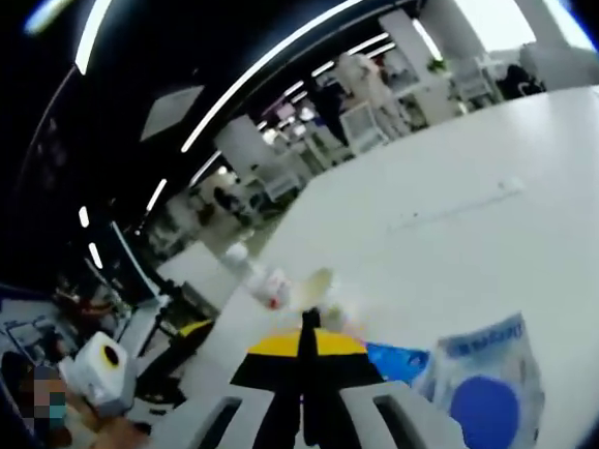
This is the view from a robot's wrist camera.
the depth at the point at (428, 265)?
Approx. 0.286m.
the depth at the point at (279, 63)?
Approx. 3.960m.
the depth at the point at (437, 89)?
Approx. 2.005m.
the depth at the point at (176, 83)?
Approx. 2.207m.
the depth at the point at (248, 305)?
Approx. 0.511m.
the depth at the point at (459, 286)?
Approx. 0.223m.
